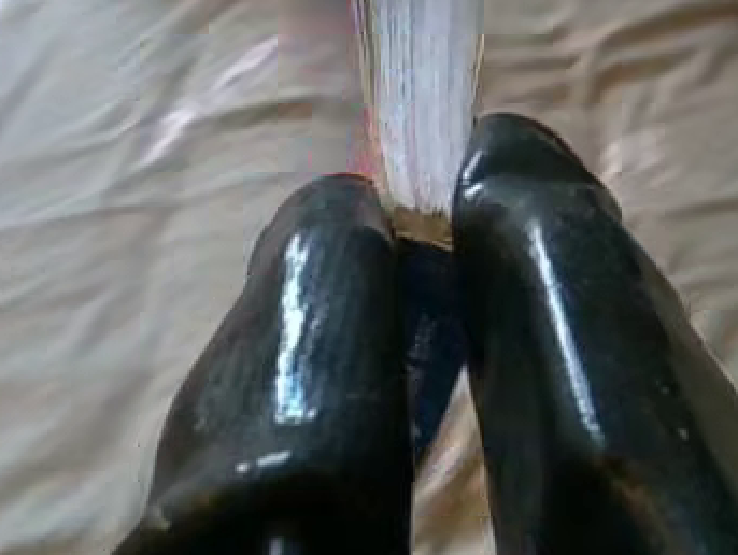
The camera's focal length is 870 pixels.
[request] Range to the spot at 11,285, in cm? Return JSON.
[reply] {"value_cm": 56.8}
[request] So how far away from us is the spot at 573,106 in this picture, in cm? Return JSON.
[reply] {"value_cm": 56.7}
[request] From this vantage point, how far off is the spot at 437,24, in cm? Return JSON.
[reply] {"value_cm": 9.7}
[request] I'm trying to figure out if the spot at 648,104 or the spot at 541,147 is closer to the camera. Which? Return JSON.
[reply] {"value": "spot at 541,147"}
[request] How far off is the spot at 11,207 from whoever took this picture, in cm? Return JSON.
[reply] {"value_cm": 61.7}
[request] What's the camera depth reading for the spot at 532,48, in cm? Return JSON.
[reply] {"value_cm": 60.4}
